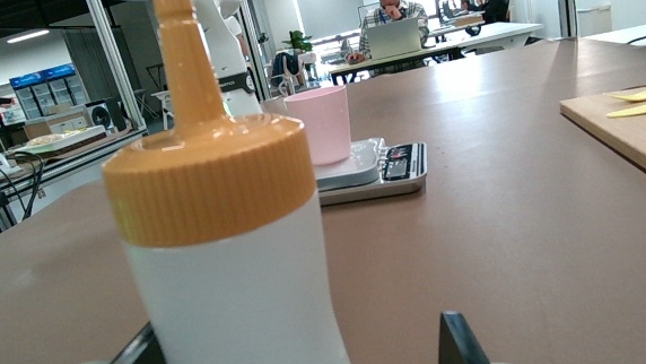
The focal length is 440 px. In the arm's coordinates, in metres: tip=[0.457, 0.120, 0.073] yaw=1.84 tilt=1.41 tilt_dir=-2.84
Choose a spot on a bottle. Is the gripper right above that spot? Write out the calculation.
Bottle: pixel (214, 198)
Spot straight below the gripper: below the picture
Gap right in the picture ≈ -0.003 m
Gap up in the picture ≈ -0.049 m, ignoring height (the point only appears above the landing spot because of the viewpoint)
Picture right, in the arm's axes = (cos(yaw), sin(yaw)) = (cos(1.84), sin(1.84)) = (-0.266, 0.964)
Picture up, in the arm's axes = (-sin(yaw), cos(yaw)) = (-0.964, -0.266)
Move = gap right × picture right + gap up × picture up = -0.003 × (-0.266, 0.964) + (-0.049) × (-0.964, -0.266) = (0.048, 0.010) m
Goal = tip + move = (0.457, 0.120) + (0.048, 0.010) = (0.505, 0.130) m
Distance to move = √(0.048² + 0.010²) = 0.049 m
Lined up (within 0.02 m)? 0.049 ≥ 0.02, so no
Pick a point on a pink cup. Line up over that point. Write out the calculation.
Pink cup: pixel (320, 107)
Spot straight below the gripper: below the picture
Gap right in the picture ≈ -0.007 m
Gap up in the picture ≈ 0.344 m
Picture right, in the arm's axes = (cos(yaw), sin(yaw)) = (cos(1.84), sin(1.84)) = (-0.266, 0.964)
Picture up, in the arm's axes = (-sin(yaw), cos(yaw)) = (-0.964, -0.266)
Move = gap right × picture right + gap up × picture up = -0.007 × (-0.266, 0.964) + 0.344 × (-0.964, -0.266) = (-0.330, -0.098) m
Goal = tip + move = (0.457, 0.120) + (-0.330, -0.098) = (0.127, 0.022) m
Distance to move = √((-0.330)² + (-0.098)²) = 0.344 m
Already lined up (within 0.02 m)? 0.344 ≥ 0.02, so no
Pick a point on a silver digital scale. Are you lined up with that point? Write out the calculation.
Silver digital scale: pixel (377, 170)
Spot straight below the gripper: below the picture
Gap right in the picture ≈ 0.040 m
Gap up in the picture ≈ 0.326 m
Picture right, in the arm's axes = (cos(yaw), sin(yaw)) = (cos(1.84), sin(1.84)) = (-0.266, 0.964)
Picture up, in the arm's axes = (-sin(yaw), cos(yaw)) = (-0.964, -0.266)
Move = gap right × picture right + gap up × picture up = 0.040 × (-0.266, 0.964) + 0.326 × (-0.964, -0.266) = (-0.325, -0.048) m
Goal = tip + move = (0.457, 0.120) + (-0.325, -0.048) = (0.132, 0.072) m
Distance to move = √((-0.325)² + (-0.048)²) = 0.329 m
Lined up (within 0.02 m)? 0.329 ≥ 0.02, so no
